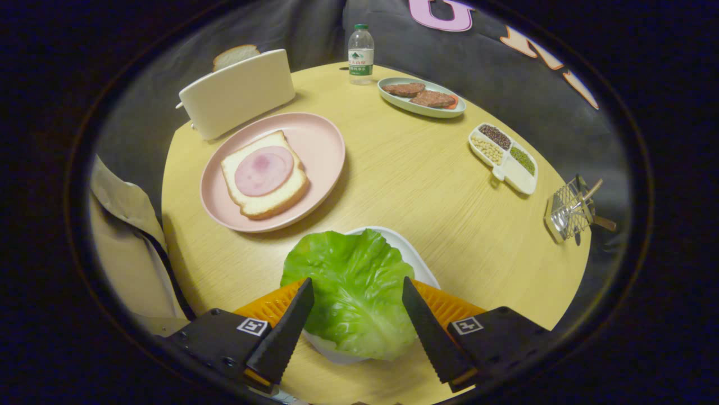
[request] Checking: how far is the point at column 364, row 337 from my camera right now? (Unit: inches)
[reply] 4.3 in
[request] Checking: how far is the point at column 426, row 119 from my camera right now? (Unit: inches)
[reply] 11.8 in
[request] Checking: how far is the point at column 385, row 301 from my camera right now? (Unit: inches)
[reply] 5.1 in
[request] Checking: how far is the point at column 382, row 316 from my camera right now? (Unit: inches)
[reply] 4.7 in
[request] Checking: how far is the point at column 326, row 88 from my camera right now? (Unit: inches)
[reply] 14.4 in
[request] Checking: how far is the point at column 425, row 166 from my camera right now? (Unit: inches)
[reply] 9.7 in
